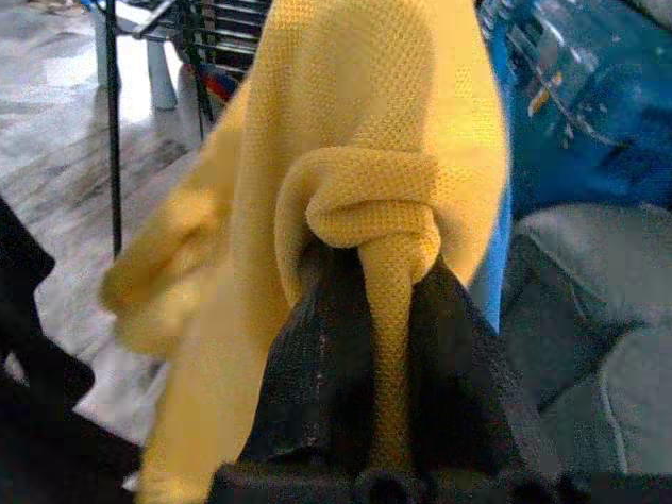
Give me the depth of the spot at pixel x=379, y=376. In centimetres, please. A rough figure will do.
It's about 6 centimetres away.
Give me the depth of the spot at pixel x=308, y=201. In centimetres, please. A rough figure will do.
It's about 7 centimetres away.
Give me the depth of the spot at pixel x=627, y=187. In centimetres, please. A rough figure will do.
It's about 50 centimetres away.
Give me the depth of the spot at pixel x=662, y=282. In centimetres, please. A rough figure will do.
It's about 37 centimetres away.
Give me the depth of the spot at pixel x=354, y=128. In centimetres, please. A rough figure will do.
It's about 8 centimetres away.
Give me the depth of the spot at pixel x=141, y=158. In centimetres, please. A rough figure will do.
It's about 128 centimetres away.
